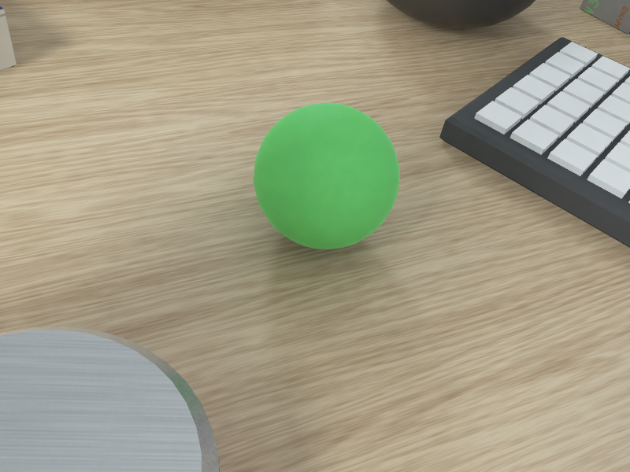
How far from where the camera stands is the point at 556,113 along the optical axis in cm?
29.9

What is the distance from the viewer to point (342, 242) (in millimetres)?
218

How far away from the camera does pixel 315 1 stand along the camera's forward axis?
385 millimetres

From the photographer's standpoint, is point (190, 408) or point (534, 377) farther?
point (534, 377)

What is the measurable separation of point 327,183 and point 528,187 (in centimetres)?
12.0

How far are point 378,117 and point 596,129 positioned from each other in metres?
0.103

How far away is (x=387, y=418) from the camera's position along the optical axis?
193 mm

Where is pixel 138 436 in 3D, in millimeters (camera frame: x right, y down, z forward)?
(-40, 45, 142)

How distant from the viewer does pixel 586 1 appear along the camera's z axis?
426 millimetres

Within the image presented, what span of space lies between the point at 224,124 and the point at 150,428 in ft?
0.559

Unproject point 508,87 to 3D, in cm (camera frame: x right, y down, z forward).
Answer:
(9.7, -7.5, 31.6)

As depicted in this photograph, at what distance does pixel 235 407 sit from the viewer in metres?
0.188

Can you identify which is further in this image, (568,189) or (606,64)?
(606,64)

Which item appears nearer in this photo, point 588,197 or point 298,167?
point 298,167

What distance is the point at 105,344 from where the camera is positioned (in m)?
0.157

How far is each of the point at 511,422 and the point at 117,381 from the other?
0.398 ft

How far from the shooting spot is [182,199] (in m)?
0.248
